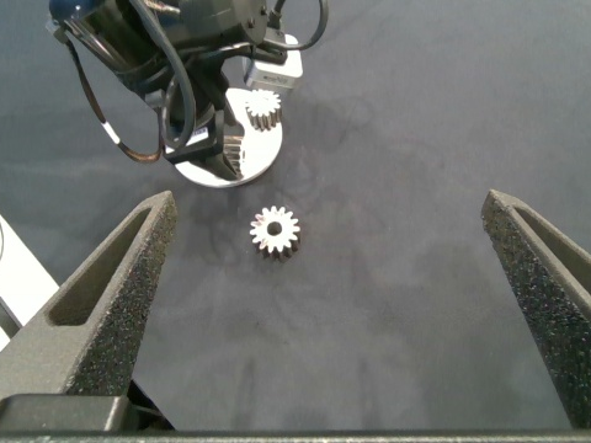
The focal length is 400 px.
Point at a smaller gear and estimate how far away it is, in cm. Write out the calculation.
Position in the image: (277, 229)
Endpoints: (275, 207), (275, 257)
Size in the image = 257 − 207 = 50 px
Physical size ≈ 5.4 cm
Depth = focal length × physical size ÷ size in the image = 400 × 5.4 ÷ 50 = 43.2 cm
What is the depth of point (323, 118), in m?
0.486
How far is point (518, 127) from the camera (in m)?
0.468
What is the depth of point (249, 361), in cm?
38.5
